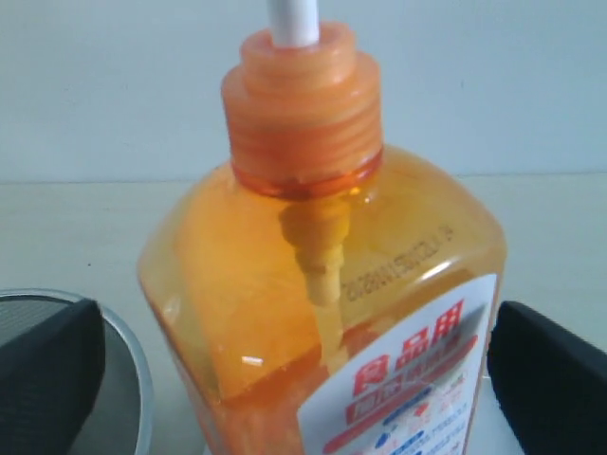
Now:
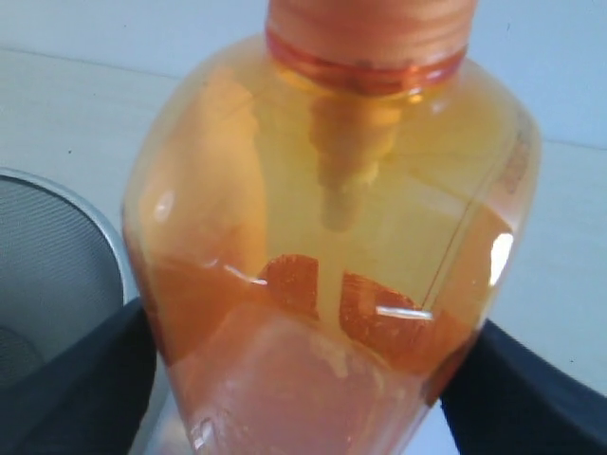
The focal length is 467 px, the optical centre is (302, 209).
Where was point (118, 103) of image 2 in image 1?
[127, 211]
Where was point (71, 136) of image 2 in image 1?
[88, 247]
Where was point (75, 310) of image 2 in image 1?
[99, 403]
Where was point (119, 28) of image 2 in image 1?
[122, 146]
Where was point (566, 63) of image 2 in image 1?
[520, 103]
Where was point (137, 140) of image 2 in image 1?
[147, 241]
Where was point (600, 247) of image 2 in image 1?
[590, 265]
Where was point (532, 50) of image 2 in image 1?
[486, 98]
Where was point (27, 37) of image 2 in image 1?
[43, 168]
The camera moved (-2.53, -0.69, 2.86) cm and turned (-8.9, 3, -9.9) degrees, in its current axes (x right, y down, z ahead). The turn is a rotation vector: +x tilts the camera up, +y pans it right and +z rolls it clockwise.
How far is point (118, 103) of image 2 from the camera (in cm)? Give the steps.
Match in image 1: (127, 211)
Lens distortion: small
Without the rotation = (127, 211) rotated by (8.9, -3, 9.9) degrees = (104, 104)
Parallax in x = 104 - 118 = -14 px
Pixels from centre = 104 - 302 = -198 px
Depth = (focal length · move right - pixels from centre · move ahead) / parallax = (467 · (-2.53) - (-198) · 2.86) / (-14) = (-1181.51 - (-566.28)) / (-14) = -615.23 / (-14) = 43.9 cm
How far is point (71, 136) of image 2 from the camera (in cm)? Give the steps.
Match in image 1: (88, 247)
Lens distortion: small
Without the rotation = (88, 247) rotated by (8.9, -3, 9.9) degrees = (59, 134)
Parallax in x = 59 - 71 = -12 px
Pixels from centre = 59 - 302 = -243 px
Depth = (focal length · move right - pixels from centre · move ahead) / parallax = (467 · (-2.53) - (-243) · 2.86) / (-12) = (-1181.51 - (-694.98)) / (-12) = -486.53 / (-12) = 40.5 cm
